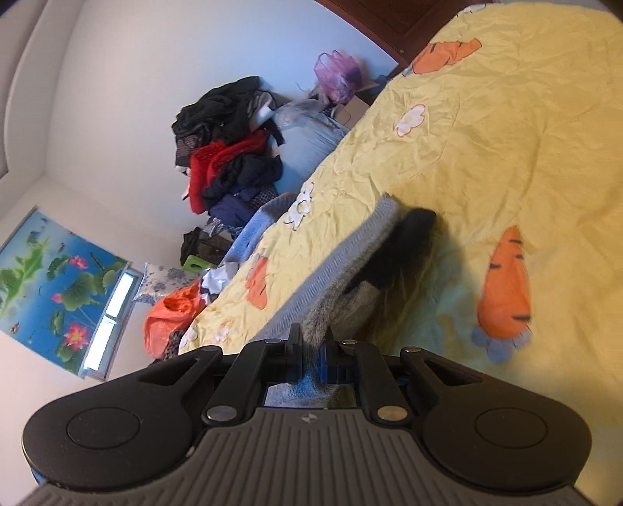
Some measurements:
- Depth estimate for the spot at (429, 110), please. Answer in a sentence.
- It's about 34 cm away.
- Distance to the spot at (157, 229) exceeds distance to the spot at (271, 462) by how much? Answer in a sentence.
- The spot at (157, 229) sits 271 cm further back.
- In terms of distance from the camera, does the spot at (146, 200) exceed the spot at (110, 148)? (yes/no)
- Yes.
- How much farther from the viewer is the spot at (140, 251) than the spot at (465, 296)? Answer in a sentence.
- I'd say 236 cm.
- How far does the spot at (140, 251) sit from the spot at (157, 229)? Answer in a sentence.
- The distance is about 32 cm.
